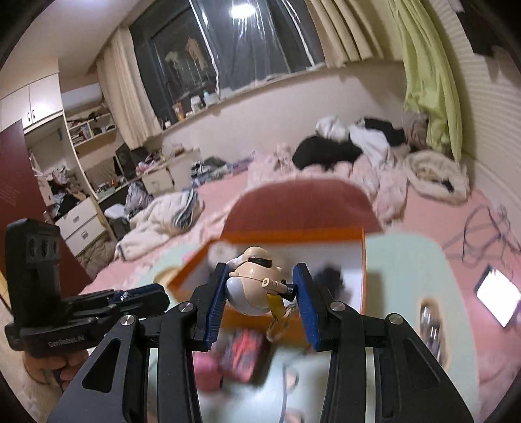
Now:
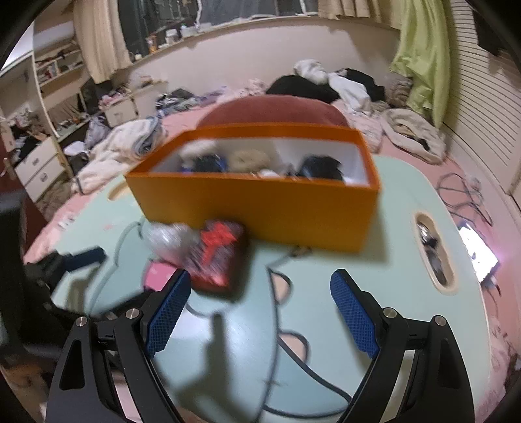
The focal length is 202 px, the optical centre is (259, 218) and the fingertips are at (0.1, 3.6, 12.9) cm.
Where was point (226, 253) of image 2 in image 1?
[250, 356]
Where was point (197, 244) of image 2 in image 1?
[229, 349]
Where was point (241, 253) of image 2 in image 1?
[262, 355]
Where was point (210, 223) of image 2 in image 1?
[239, 331]
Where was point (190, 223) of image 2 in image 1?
[225, 326]
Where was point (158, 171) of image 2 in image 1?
[190, 284]
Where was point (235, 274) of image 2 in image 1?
[257, 369]
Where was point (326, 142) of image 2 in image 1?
[337, 245]
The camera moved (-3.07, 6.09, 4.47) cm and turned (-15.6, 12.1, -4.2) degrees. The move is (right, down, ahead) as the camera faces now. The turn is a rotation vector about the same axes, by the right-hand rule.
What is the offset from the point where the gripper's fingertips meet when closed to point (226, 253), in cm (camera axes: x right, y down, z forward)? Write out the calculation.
Match in image 1: (250, 356)
Lens distortion: too large to triangulate
Estimated depth ≈ 14.1 cm
Right of the camera = (x − centre x) × depth / focal length = (226 − 259) × 14.1 / 202 = -2.3 cm
Down from the camera = (y − centre y) × depth / focal length = (253 − 218) × 14.1 / 202 = 2.4 cm
Offset = (right, down, depth) − fingertips = (-2.3, 2.4, 14.1) − (0.1, 3.6, 12.9) = (-2.4, -1.2, 1.2) cm
Between the fingers? maybe
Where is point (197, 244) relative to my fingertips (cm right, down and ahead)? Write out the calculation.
Match in image 1: (229, 349)
Lens distortion: too large to triangulate
Estimated depth ≈ 15.2 cm
Right of the camera ≈ -4.9 cm
Down from the camera ≈ 2.0 cm
Offset = (right, down, depth) − fingertips = (-4.9, 2.0, 15.2) − (0.1, 3.6, 12.9) = (-5.0, -1.6, 2.3) cm
Between the fingers? no
